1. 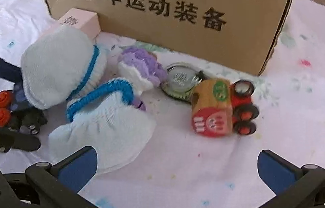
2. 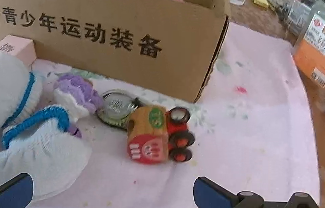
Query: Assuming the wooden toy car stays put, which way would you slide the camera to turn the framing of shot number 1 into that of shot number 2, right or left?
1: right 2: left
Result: 1
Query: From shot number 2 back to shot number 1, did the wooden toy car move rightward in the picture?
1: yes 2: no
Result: 1
